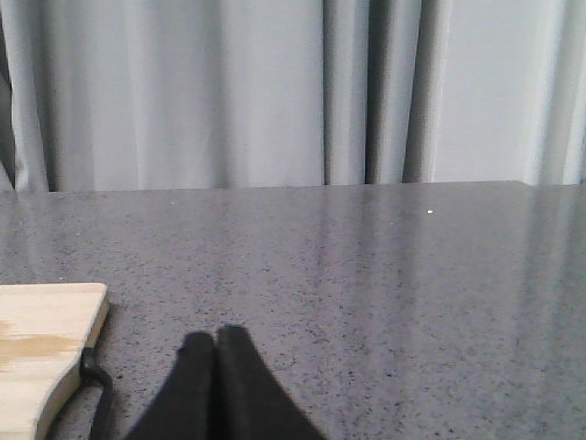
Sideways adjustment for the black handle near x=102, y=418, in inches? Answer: 2 inches to the left
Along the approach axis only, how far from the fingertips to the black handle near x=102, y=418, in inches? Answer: Approx. 5 inches
